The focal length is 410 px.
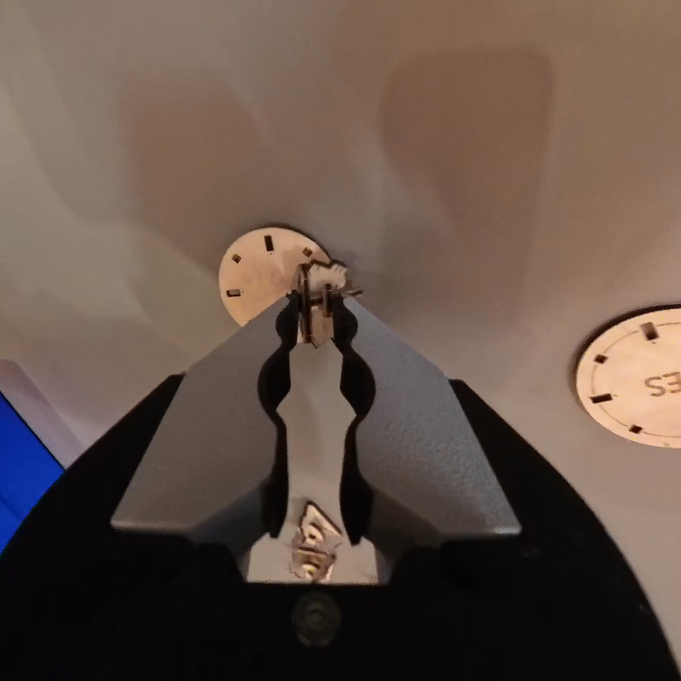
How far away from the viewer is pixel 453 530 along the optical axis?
0.065 meters

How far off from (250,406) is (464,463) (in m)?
0.043

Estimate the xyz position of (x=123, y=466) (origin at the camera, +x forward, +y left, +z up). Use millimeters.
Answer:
(71, 39, -22)

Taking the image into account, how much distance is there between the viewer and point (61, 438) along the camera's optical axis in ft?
1.158

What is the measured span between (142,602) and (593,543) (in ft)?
0.211

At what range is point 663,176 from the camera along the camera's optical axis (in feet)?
0.387

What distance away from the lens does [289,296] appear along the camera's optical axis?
134 mm

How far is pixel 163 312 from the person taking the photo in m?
0.222

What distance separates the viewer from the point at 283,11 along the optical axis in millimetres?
131

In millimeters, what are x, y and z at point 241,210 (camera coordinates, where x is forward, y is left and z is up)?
(173, 44, 56)

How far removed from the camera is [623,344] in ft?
0.459

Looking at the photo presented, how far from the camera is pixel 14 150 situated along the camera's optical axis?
207 millimetres

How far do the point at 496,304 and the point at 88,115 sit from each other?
0.195 meters

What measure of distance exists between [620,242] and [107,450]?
0.148 metres

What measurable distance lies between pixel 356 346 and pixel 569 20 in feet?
0.332

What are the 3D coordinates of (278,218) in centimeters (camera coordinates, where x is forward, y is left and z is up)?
(16.8, 2.7, 5.1)

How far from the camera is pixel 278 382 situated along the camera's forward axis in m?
0.104

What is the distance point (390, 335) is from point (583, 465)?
0.374 feet
